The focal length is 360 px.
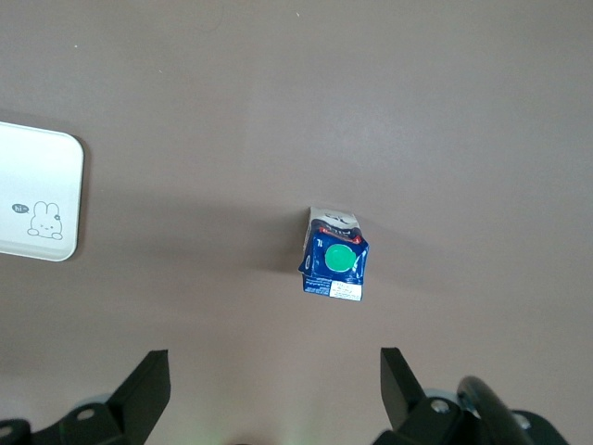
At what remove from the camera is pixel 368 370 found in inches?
26.08

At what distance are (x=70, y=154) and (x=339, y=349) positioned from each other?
0.575 meters

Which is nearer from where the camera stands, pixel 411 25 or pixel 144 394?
pixel 144 394

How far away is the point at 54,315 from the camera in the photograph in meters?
0.646

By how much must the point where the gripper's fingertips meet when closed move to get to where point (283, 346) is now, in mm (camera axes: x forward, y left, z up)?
(491, 16, -164)

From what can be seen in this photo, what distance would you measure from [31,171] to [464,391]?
711mm

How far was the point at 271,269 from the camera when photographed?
631 mm

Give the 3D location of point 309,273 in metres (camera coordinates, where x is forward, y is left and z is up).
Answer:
(0.426, -0.012, -0.058)

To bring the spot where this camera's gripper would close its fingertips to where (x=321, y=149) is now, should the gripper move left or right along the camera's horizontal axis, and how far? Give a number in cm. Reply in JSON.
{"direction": "right", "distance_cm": 4.8}

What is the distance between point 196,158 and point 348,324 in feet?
1.292

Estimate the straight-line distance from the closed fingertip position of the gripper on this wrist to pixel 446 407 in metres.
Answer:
0.078

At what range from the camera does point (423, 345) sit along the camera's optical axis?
654 mm

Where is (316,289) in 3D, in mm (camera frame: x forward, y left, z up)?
(426, -21, -78)

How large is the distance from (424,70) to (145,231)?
0.539 metres

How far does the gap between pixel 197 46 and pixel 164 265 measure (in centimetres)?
37.0

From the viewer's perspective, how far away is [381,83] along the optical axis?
1.902 ft

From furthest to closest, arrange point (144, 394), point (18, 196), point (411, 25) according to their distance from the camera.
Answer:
point (18, 196), point (411, 25), point (144, 394)

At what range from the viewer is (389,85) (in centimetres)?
58.0

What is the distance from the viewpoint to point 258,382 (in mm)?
667

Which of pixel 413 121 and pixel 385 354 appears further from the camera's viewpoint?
pixel 413 121

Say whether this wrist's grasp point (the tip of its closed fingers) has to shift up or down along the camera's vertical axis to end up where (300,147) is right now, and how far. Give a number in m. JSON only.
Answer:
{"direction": "up", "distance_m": 0.186}

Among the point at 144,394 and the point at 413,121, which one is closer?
the point at 144,394

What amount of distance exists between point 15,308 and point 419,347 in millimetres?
739

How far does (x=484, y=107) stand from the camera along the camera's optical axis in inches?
23.03

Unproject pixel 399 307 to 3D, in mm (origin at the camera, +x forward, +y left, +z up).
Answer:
(642, -181, -149)

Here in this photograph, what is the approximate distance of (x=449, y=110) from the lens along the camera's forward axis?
586 millimetres

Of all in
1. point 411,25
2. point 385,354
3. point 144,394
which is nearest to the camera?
point 144,394
